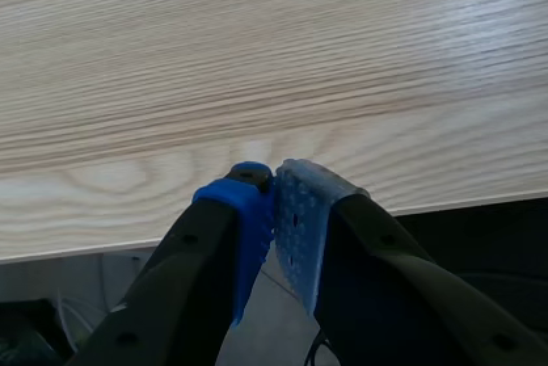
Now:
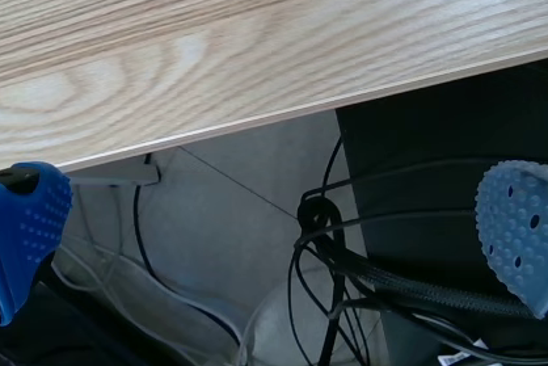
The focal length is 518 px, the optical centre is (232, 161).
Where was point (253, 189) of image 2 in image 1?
[274, 276]
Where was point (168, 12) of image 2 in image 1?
[238, 118]
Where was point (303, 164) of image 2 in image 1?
hidden
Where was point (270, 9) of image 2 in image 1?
[330, 126]
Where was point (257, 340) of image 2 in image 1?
out of view
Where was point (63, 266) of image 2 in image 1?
[74, 334]
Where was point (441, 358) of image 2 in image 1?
out of view
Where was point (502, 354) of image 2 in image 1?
out of view
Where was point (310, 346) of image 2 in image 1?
out of view
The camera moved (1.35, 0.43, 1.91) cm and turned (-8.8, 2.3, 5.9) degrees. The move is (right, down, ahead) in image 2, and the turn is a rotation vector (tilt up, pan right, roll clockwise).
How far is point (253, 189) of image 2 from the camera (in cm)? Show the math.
Match in image 1: (274, 276)
Lens distortion: small
With the camera's turn undone = (274, 276) rotated by (8.8, -2.3, -5.9) degrees = (260, 191)
Parallax in x = 260 - 253 = 7 px, too small to triangulate
Estimated depth ≈ 94.2 cm
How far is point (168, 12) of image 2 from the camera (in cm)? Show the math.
Match in image 1: (238, 118)
Lens distortion: small
With the camera's turn undone = (238, 118) rotated by (8.8, -2.3, -5.9) degrees = (208, 37)
Parallax in x = 208 - 168 = 40 px
Pixels from centre = 208 - 232 = -24 px
Depth = (focal length · move right - pixels from centre · move ahead) / parallax = (518 · 1.35 - (-24) · 1.91) / 40 = (699.3 - (-45.84)) / 40 = 745.14 / 40 = 18.6 cm
